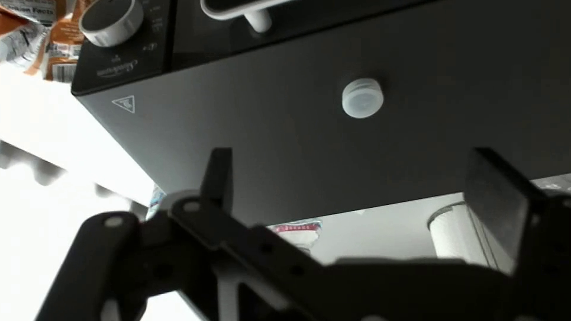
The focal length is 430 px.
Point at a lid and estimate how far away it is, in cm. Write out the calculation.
Position in the image: (363, 99)
Edge pixels: (341, 103), (382, 93)
Size in the image = √((382 - 341)² + (103 - 93)²) = 42 px
True size ≈ 2.6 cm
Distance from the camera = focal length · true size / size in the image = 430 · 2.6 / 42 = 26.6 cm
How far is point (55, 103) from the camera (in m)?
0.574
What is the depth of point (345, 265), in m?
0.085
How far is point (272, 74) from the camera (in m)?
0.273
